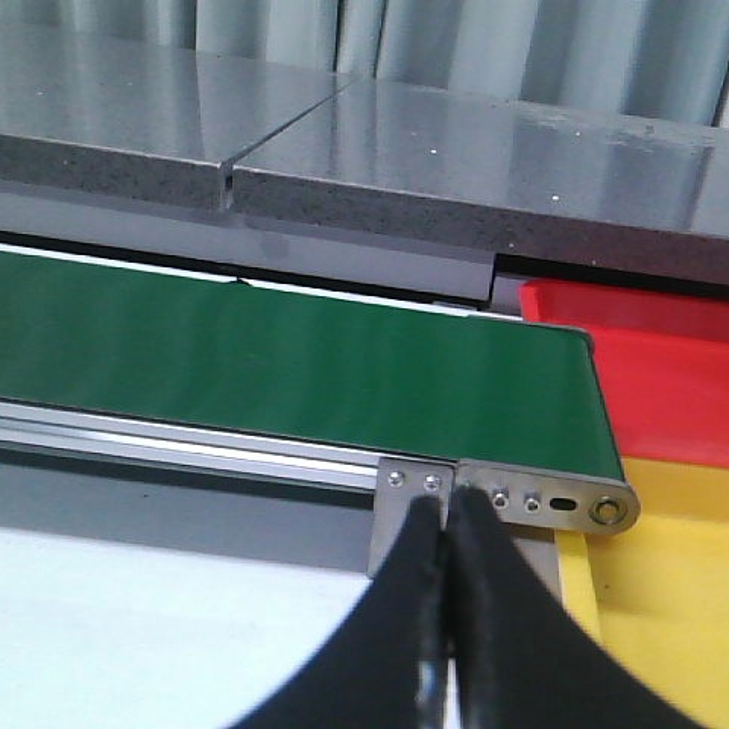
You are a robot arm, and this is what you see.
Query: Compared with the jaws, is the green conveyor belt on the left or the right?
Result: Looks like left.
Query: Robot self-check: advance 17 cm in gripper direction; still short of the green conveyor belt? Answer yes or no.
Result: Yes
